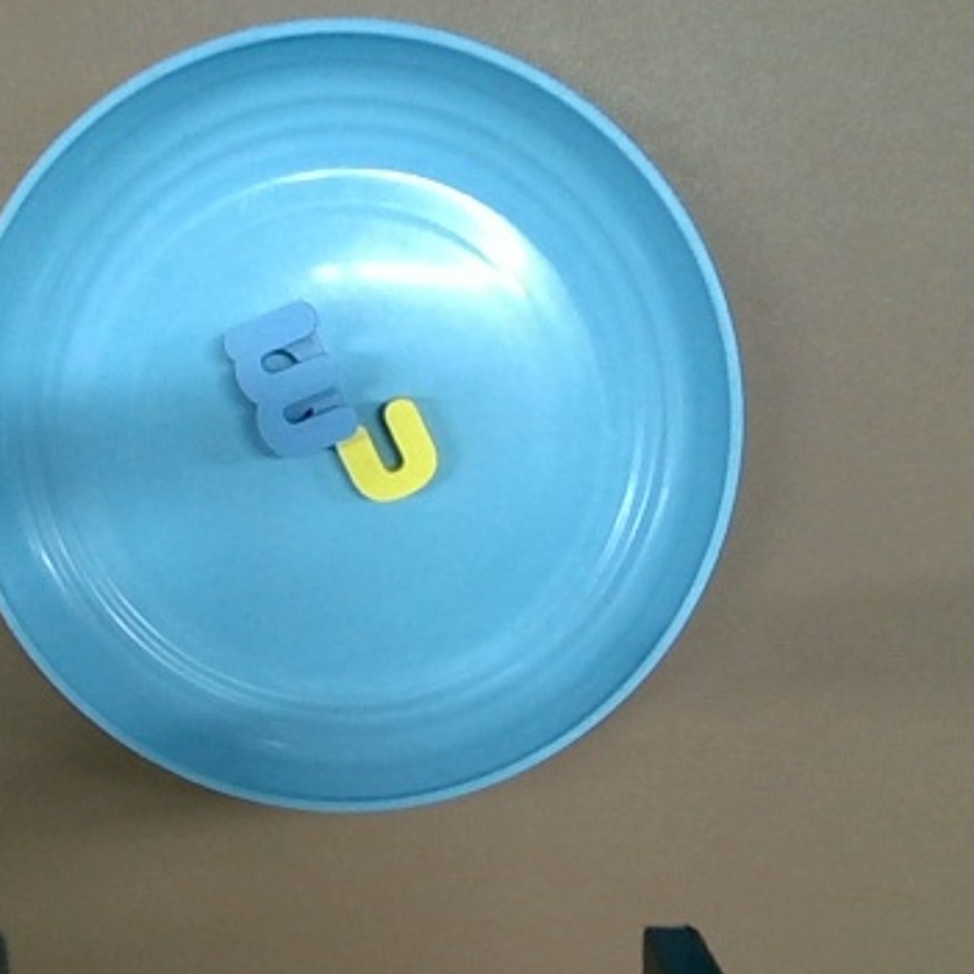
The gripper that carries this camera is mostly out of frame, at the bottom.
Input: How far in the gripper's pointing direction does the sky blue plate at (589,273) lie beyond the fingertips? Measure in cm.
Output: About 12.4 cm.
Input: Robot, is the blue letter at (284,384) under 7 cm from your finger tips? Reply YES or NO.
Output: NO.
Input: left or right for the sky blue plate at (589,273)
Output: Hmm, right.
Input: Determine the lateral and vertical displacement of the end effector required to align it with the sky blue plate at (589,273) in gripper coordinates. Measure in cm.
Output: Move the gripper 6.1 cm right and 11.8 cm up.
